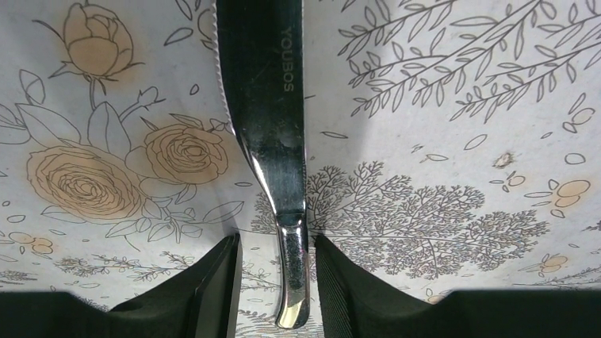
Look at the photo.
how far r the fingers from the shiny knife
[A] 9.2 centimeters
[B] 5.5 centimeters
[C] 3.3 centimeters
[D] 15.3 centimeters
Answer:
[A] 9.2 centimeters
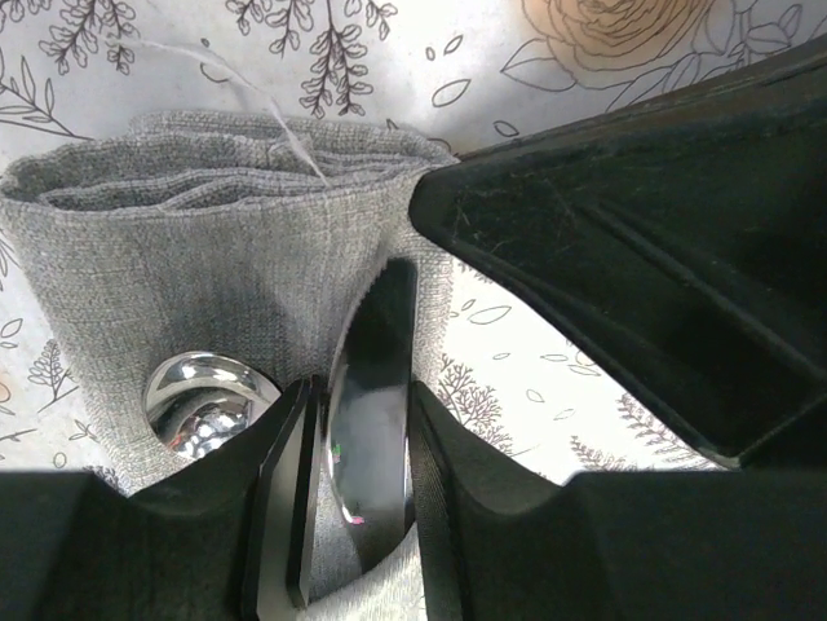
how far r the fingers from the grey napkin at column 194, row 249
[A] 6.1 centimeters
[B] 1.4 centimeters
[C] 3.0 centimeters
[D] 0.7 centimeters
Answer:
[A] 6.1 centimeters
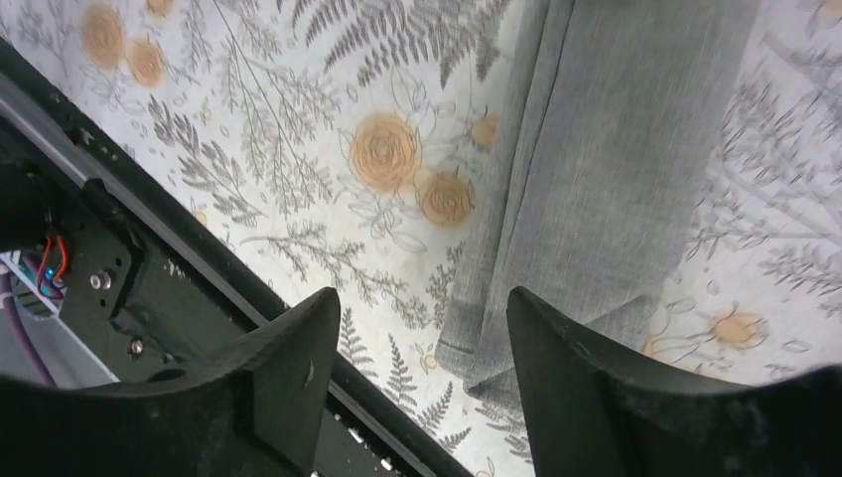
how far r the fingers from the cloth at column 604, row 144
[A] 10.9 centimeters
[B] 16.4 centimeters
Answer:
[A] 10.9 centimeters
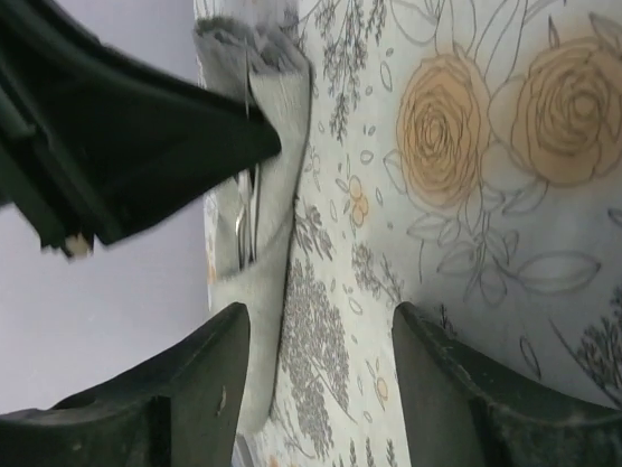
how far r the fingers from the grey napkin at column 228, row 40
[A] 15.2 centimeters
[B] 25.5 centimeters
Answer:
[A] 15.2 centimeters
